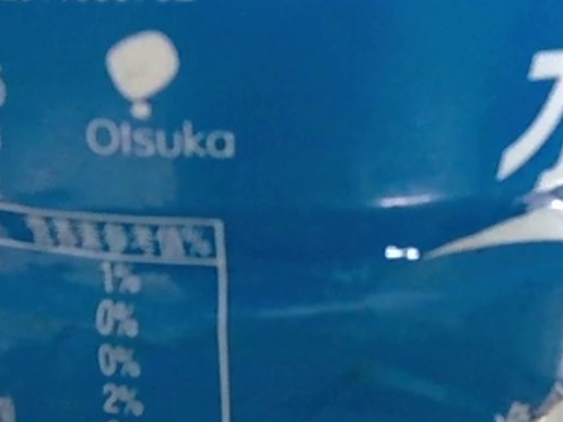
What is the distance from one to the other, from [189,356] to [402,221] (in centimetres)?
1.8

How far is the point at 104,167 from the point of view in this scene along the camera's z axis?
0.050 m

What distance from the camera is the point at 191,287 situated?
5.1cm

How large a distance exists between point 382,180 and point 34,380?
0.100 ft

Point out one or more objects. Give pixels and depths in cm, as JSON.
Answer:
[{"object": "blue-labelled bottle", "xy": [230, 136], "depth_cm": 4.9}]

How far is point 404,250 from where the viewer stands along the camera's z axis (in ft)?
0.175

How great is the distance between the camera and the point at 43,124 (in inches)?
1.98

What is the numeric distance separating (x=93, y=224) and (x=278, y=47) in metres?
0.018

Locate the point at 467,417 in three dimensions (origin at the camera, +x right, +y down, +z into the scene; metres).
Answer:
(0.015, 0.016, 0.058)

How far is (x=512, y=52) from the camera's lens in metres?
0.053

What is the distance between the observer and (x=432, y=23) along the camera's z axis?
5.0 cm

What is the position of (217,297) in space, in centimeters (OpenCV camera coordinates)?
(-0.4, 0.6, 5.1)

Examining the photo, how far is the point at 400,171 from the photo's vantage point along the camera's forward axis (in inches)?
2.04

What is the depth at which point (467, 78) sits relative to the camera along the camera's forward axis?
52 mm
